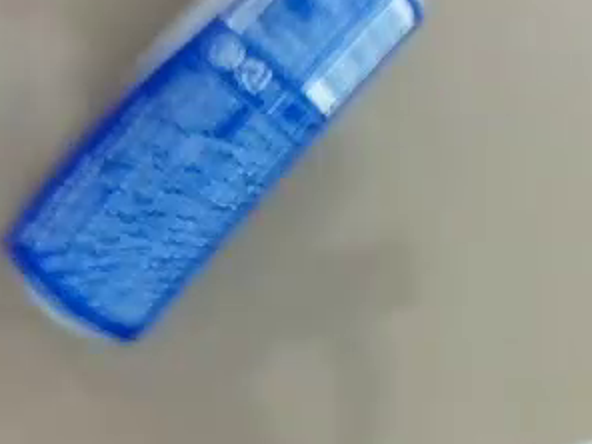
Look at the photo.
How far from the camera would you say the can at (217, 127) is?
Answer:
19.0 cm
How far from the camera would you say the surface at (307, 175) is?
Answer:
25.1 cm
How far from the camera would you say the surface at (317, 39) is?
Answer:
19.0 cm
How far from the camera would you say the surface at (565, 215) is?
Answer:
28.1 cm
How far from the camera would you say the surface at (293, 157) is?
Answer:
20.2 cm
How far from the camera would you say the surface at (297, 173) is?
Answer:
25.0 cm
